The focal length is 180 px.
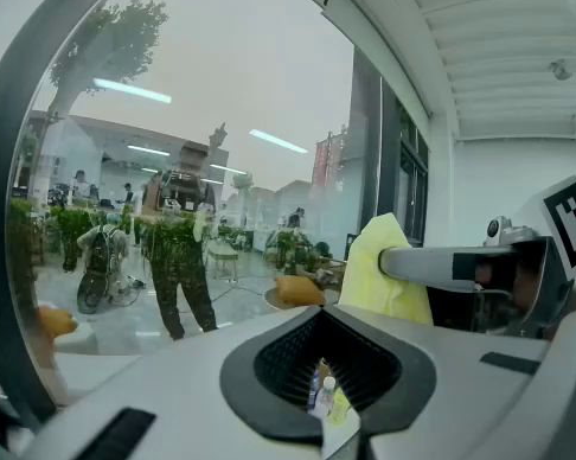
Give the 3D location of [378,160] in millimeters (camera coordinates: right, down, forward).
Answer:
(610, -477, 1067)

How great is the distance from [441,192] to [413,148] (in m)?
0.687

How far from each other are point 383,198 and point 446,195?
1.068 meters

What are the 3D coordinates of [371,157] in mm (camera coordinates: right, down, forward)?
(580, -519, 1112)

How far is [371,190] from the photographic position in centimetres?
110.9

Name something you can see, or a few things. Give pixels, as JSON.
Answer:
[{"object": "cloth", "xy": [376, 296]}, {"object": "glass", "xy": [172, 158]}]

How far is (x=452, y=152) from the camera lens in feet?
4.510

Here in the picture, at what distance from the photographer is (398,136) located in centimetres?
98.7

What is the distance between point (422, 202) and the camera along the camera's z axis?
4.996ft

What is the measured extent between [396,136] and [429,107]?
1.136 m

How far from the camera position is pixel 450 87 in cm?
107.2

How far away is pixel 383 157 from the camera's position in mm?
1050

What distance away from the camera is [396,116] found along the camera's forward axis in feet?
3.215

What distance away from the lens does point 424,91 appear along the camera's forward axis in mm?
1175

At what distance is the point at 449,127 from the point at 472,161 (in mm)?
956
